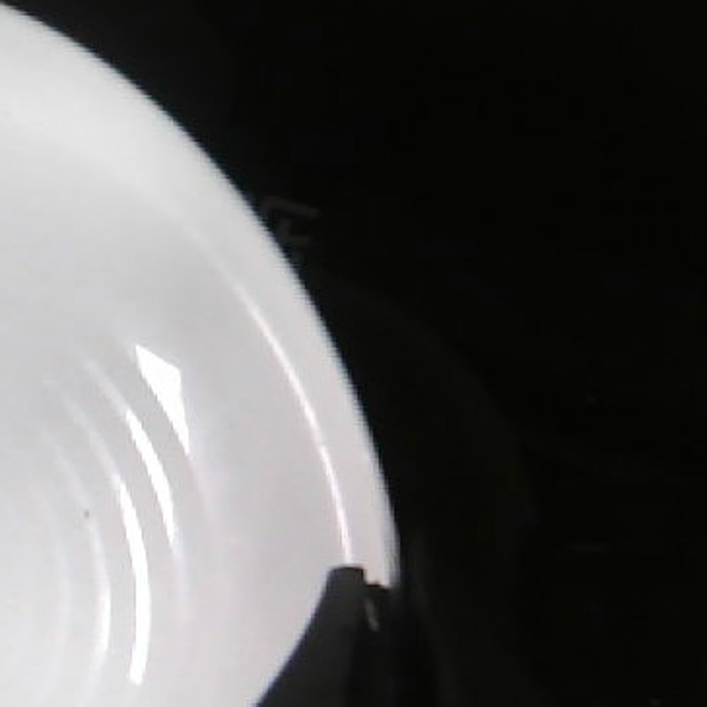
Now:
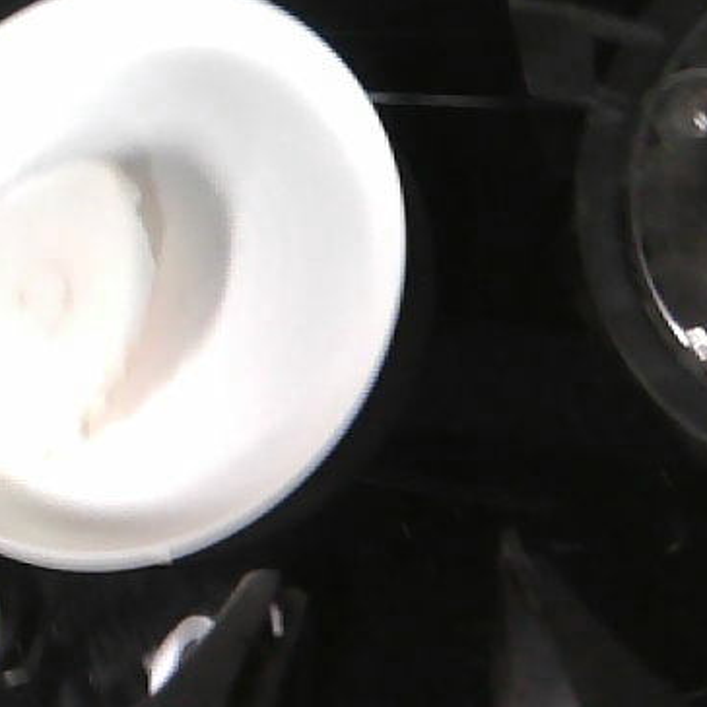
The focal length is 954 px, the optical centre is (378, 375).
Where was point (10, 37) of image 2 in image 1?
out of view
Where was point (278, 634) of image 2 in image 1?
on the gripper
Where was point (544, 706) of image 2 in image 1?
on the gripper
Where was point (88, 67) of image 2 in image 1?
out of view
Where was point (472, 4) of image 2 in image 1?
out of view
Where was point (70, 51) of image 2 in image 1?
out of view
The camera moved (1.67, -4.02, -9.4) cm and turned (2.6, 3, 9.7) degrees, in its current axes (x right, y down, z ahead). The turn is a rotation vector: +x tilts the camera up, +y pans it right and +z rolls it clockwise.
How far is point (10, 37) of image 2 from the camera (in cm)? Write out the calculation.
Match in image 1: out of view, so can't triangulate
Depth by eye ≈ 31.7 cm
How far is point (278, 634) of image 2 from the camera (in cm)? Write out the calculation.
Match in image 1: it moves with the camera, so can't triangulate
Depth by eye ≈ 9.6 cm
